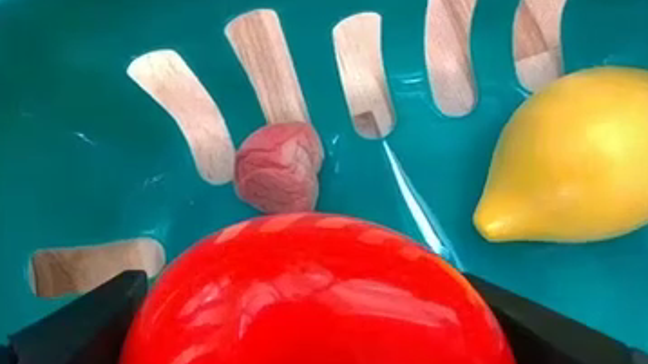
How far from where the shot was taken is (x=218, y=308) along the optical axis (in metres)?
0.07

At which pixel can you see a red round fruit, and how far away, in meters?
(315, 361), 0.066 meters

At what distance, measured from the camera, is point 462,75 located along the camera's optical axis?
0.19m

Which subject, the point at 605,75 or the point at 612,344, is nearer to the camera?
the point at 612,344

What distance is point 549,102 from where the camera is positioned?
156 millimetres

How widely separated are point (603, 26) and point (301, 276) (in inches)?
5.79

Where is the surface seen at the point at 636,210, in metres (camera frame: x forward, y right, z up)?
(0.154, 0.075, -0.007)

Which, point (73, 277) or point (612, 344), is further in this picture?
point (73, 277)

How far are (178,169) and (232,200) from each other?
0.80 inches

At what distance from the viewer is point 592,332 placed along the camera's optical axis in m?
0.08

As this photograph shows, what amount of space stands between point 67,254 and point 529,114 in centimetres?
13.1

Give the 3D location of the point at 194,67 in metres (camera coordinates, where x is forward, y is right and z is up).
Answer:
(0.148, -0.034, 0.029)

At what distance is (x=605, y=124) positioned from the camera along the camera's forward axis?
0.15 meters

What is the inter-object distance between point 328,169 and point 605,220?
0.08 metres

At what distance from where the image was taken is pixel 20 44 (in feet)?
0.37

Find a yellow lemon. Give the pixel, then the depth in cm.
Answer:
(592, 154), 14.9 cm

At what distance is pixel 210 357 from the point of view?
6.6 cm

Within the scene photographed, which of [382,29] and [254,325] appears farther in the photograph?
[382,29]

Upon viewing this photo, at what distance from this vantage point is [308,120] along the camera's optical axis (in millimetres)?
186
